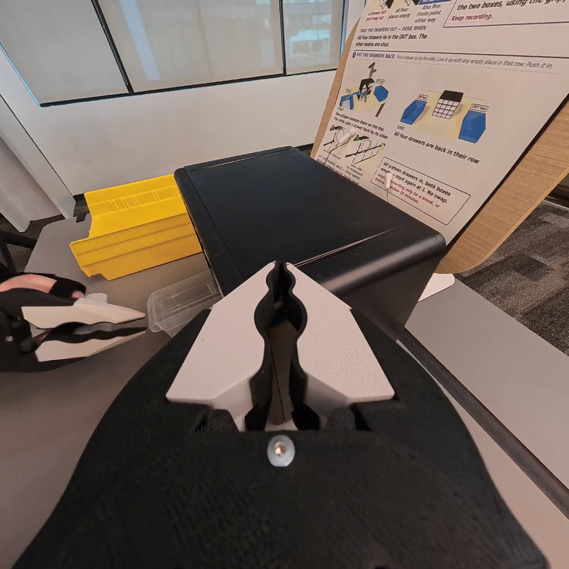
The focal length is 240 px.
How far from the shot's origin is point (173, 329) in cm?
27.3

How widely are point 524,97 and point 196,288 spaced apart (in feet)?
1.216

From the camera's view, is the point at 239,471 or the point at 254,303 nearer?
the point at 239,471

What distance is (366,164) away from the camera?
33.8 centimetres

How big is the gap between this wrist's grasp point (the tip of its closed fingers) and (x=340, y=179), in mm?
146

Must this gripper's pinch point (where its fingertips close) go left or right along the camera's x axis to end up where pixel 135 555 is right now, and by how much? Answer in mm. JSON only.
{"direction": "left", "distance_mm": 22}

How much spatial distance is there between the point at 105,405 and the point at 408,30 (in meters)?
0.584

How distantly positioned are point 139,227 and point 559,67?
53.1cm

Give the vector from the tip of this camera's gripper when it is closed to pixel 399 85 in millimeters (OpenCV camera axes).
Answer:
(140, -226, 134)

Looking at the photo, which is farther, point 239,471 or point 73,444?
point 73,444

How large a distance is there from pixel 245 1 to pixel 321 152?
2903 mm

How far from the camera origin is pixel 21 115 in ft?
6.325

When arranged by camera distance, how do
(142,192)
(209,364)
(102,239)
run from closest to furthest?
(209,364) → (102,239) → (142,192)

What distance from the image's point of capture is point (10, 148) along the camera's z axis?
177.4cm

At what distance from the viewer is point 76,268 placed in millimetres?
509

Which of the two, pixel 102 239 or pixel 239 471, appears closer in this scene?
pixel 239 471

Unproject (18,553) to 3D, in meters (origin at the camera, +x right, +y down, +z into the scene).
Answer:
(-0.247, 0.250, 0.222)

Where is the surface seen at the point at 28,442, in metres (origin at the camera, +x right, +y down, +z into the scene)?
(-0.306, 0.188, 0.285)

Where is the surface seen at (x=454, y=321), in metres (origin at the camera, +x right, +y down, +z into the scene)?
(0.264, 0.057, 0.371)

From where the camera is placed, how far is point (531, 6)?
191mm

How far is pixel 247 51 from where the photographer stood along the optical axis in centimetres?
233.5

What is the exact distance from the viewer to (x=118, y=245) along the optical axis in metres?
0.433

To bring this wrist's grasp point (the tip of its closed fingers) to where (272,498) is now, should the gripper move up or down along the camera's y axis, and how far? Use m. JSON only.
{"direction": "down", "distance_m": 0.052}

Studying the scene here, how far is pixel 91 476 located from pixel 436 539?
0.066 meters

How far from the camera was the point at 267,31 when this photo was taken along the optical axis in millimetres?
2316

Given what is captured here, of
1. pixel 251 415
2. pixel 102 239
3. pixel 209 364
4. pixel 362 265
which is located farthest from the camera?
pixel 102 239

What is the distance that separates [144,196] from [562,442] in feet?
2.649
